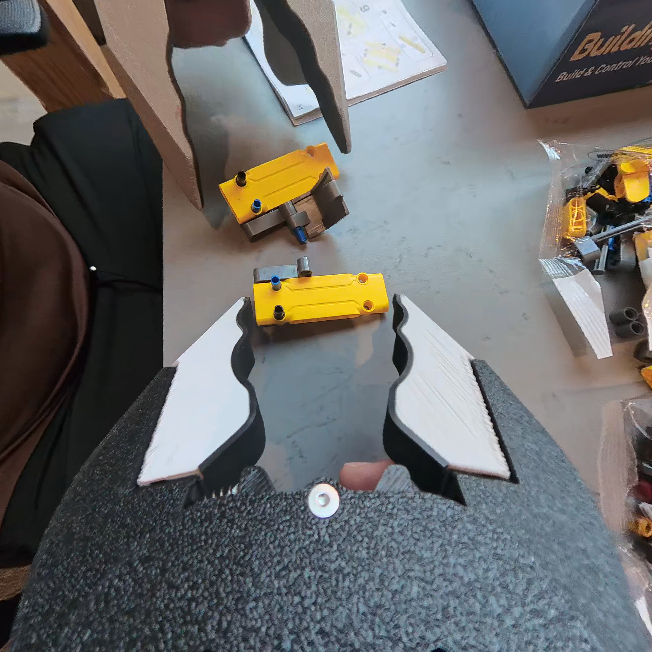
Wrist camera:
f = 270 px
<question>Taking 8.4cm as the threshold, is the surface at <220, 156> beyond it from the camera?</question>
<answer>Yes</answer>
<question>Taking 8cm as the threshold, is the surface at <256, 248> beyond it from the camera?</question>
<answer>Yes</answer>
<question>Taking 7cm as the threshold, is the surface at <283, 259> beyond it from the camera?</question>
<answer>Yes</answer>
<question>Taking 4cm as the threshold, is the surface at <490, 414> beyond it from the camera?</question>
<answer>Yes</answer>
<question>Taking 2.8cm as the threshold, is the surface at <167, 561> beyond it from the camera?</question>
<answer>Yes</answer>
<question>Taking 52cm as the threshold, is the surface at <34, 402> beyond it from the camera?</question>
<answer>No</answer>
